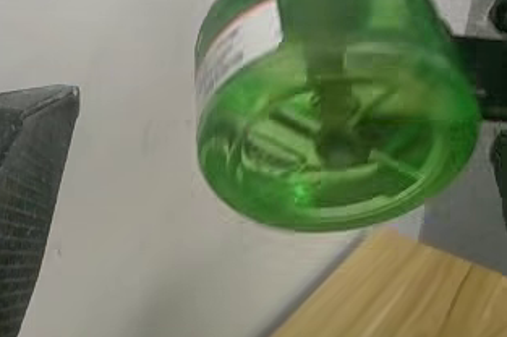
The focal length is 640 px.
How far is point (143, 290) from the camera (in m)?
0.29
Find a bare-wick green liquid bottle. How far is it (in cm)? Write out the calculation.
Position in the image: (337, 114)
Endpoints: (196, 90), (468, 81)
Span in pixels = √((468 - 196)² + (90 - 81)²) = 272 px
True span ≈ 4.5 cm
Distance from the camera = focal length · true span / span in pixels = 640 · 4.5 / 272 = 10.6 cm
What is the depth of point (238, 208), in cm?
11.6
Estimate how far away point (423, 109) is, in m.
0.10
